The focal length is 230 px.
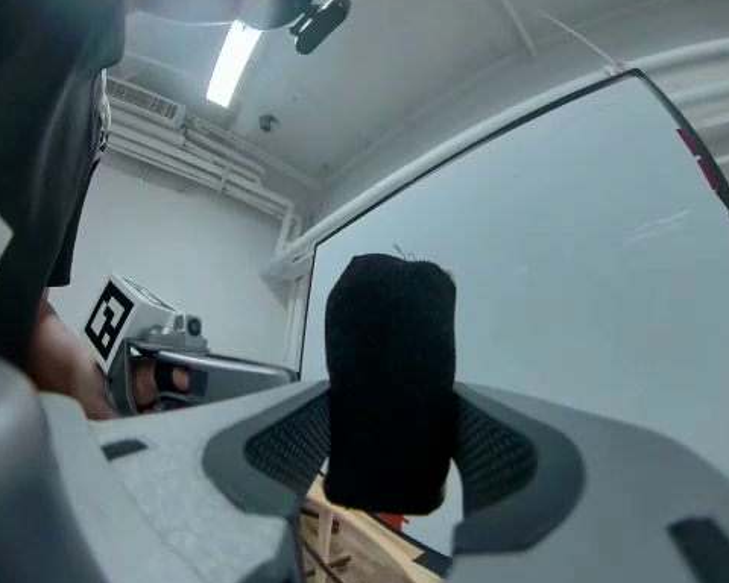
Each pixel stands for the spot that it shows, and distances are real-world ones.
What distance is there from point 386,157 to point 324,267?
1.578m

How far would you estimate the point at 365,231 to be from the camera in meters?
0.765

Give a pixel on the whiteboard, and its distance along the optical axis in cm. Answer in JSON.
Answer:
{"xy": [585, 267], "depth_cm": 24.9}

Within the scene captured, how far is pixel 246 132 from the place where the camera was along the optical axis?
2095 millimetres

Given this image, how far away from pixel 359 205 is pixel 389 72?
1349mm

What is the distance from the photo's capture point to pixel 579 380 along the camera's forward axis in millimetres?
232

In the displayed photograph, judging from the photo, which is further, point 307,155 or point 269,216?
point 269,216

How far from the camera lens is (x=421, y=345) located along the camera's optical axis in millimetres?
92

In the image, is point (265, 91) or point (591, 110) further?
point (265, 91)

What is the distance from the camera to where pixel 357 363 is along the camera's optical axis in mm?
94

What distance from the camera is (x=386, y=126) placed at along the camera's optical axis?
1942mm

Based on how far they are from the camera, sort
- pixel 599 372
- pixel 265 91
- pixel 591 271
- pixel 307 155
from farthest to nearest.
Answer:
pixel 307 155
pixel 265 91
pixel 591 271
pixel 599 372

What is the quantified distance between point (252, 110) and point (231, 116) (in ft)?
0.869

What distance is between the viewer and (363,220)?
0.794m

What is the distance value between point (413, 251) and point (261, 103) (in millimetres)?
2410

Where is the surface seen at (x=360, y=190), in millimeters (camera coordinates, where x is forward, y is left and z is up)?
(2137, 55, 989)

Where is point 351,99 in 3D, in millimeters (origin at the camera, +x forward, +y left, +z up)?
(1719, 176, 1750)

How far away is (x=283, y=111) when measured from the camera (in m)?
1.874
